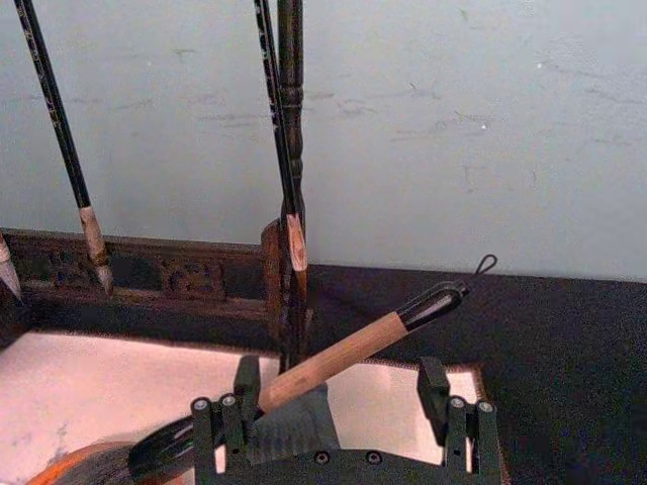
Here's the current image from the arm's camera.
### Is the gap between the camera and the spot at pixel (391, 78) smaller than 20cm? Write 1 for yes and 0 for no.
0

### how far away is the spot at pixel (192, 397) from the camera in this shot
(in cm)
Roughly 29.2cm.

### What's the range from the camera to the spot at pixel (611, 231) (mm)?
Roughly 391mm.

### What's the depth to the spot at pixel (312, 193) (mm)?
Close to 414mm.

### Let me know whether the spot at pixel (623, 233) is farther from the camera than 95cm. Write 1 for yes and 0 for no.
0

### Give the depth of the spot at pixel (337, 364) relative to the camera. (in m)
About 0.199m from the camera.

